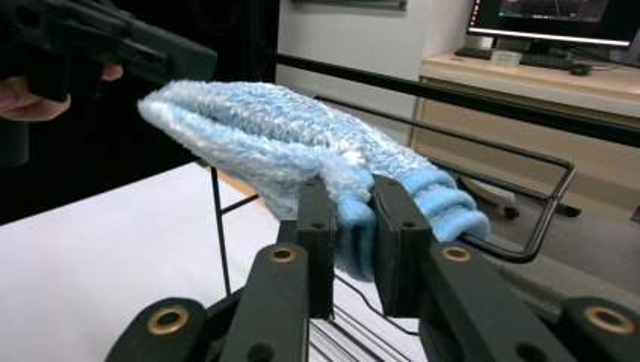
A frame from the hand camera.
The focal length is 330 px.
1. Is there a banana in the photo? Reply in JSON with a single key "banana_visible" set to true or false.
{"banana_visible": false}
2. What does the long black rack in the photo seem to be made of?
Black metal wire or rods
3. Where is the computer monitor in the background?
The monitor is on the desk, behind the keyboard.
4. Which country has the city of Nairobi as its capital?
Kenya
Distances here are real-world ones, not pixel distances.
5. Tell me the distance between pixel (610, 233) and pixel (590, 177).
28.2 inches
